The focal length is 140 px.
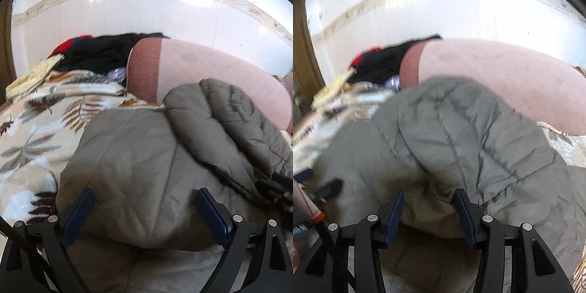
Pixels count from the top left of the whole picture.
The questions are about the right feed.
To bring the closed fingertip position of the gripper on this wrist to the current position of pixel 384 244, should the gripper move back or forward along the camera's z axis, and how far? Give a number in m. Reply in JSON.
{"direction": "back", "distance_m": 0.068}

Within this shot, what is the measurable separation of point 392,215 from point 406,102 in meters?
0.180

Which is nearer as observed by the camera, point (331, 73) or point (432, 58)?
point (432, 58)

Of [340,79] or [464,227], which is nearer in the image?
[464,227]

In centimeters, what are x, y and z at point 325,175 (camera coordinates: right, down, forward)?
(-18.6, 4.4, 16.6)

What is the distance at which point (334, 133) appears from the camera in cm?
35.2

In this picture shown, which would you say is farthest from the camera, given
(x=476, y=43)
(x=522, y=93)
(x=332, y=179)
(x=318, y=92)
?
(x=318, y=92)

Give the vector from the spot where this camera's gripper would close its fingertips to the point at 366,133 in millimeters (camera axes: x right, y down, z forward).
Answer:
(-112, -68, 80)

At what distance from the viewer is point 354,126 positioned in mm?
237

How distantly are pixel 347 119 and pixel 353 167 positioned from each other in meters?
0.322

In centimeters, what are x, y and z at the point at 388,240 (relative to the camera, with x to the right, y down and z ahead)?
(-2.8, 5.2, 6.0)

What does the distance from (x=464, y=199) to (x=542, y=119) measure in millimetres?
406

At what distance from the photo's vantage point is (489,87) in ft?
1.144

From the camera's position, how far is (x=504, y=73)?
325 mm

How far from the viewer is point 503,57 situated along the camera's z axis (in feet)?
1.061

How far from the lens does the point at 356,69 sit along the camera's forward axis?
56.3 cm

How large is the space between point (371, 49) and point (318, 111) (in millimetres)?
467

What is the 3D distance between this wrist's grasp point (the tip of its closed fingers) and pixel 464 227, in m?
0.053

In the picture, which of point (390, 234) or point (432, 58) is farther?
point (432, 58)

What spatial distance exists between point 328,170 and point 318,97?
0.794 m

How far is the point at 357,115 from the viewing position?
1.287ft

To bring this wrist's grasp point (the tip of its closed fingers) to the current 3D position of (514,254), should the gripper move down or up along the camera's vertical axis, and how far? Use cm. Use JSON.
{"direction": "down", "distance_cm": 1.9}

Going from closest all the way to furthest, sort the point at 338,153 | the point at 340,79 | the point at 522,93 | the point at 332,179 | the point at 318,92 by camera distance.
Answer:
the point at 332,179 < the point at 338,153 < the point at 522,93 < the point at 340,79 < the point at 318,92

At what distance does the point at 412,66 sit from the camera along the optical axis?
1.393 ft

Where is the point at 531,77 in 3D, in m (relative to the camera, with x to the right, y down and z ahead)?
(0.273, -0.206, 0.302)

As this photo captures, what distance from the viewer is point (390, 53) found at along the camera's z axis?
514mm

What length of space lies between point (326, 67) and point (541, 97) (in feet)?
4.517
